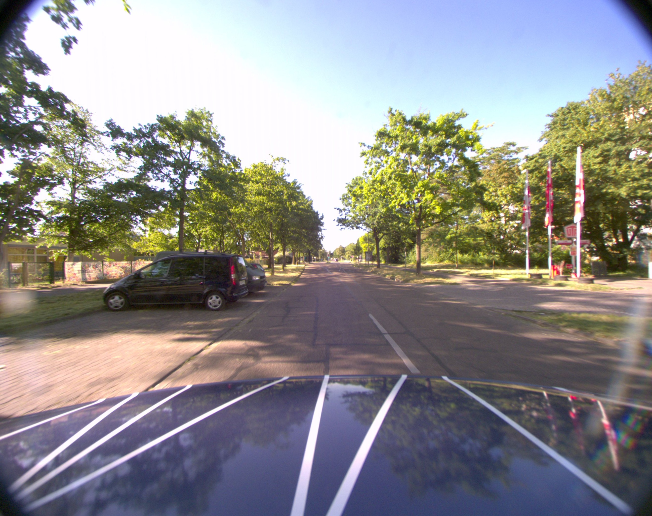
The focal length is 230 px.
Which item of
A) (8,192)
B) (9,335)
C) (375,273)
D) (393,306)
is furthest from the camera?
(375,273)

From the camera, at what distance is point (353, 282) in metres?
17.7

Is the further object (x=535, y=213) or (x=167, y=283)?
(x=535, y=213)

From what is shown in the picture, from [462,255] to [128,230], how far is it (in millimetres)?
45494

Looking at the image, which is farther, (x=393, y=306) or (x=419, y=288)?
(x=419, y=288)

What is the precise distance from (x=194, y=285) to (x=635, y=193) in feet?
72.0

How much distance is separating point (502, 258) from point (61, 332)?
135ft

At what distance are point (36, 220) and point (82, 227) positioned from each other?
2.16 meters

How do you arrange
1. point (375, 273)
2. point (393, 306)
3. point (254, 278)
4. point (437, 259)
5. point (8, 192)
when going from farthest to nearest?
point (437, 259) → point (375, 273) → point (8, 192) → point (254, 278) → point (393, 306)

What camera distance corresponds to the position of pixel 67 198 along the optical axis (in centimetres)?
1730

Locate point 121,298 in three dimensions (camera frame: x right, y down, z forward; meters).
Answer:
(-6.21, 1.15, 6.91)

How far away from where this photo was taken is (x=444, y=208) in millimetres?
14803

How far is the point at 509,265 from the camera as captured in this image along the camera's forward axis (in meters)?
31.9

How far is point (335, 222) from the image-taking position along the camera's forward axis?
111 feet

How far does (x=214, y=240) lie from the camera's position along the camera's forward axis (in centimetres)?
3786

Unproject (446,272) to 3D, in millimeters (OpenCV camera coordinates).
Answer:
(12919, 1290, 24893)

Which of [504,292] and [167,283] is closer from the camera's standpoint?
[167,283]

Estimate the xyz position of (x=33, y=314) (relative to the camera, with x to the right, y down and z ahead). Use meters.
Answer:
(-8.31, 1.52, 6.47)

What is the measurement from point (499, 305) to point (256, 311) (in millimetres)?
9115

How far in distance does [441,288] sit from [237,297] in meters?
12.1

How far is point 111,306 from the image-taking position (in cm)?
681

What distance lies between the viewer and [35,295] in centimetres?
1112

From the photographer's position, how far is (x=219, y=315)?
7197mm
